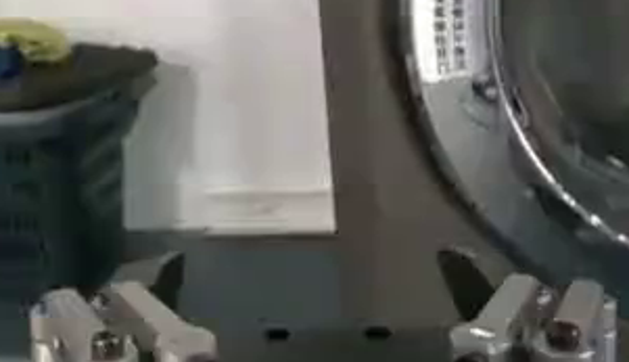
* **point x=88, y=122 distance from lens:** 114.4cm
* **farther item, point x=308, y=32 vs point x=437, y=80:** point x=308, y=32
* **estimated 3D distance, point x=72, y=260 to point x=124, y=145:** 27.3cm
* **closer to camera (point x=63, y=229 vs point x=124, y=145):** point x=63, y=229
* **camera depth of point x=72, y=260:** 119.6cm
* **camera-to-point x=333, y=99 distance:** 59.8cm
